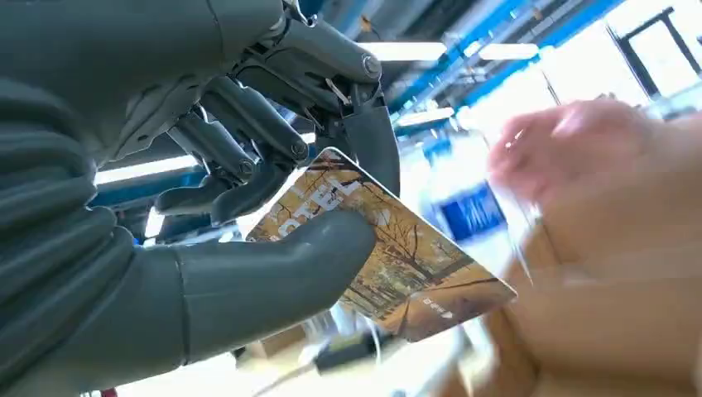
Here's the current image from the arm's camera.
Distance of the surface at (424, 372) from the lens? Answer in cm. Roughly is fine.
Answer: 36 cm
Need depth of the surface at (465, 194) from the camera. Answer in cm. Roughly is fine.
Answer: 37 cm
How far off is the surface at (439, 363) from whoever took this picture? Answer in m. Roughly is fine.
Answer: 0.37 m
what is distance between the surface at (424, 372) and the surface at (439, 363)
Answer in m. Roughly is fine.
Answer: 0.02 m
